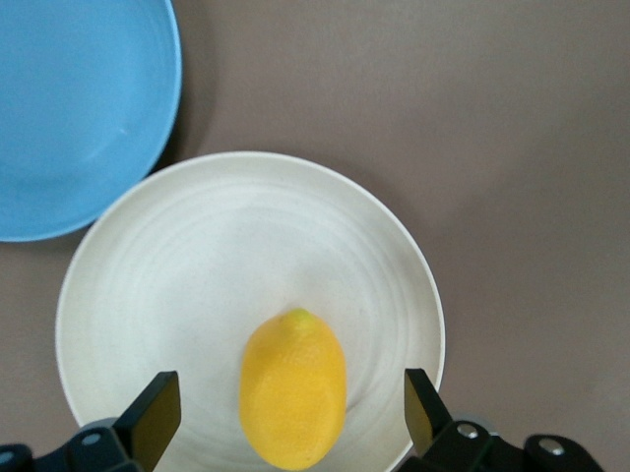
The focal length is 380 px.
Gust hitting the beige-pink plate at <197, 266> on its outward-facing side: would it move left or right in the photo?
right
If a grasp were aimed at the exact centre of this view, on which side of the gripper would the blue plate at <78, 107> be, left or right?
left
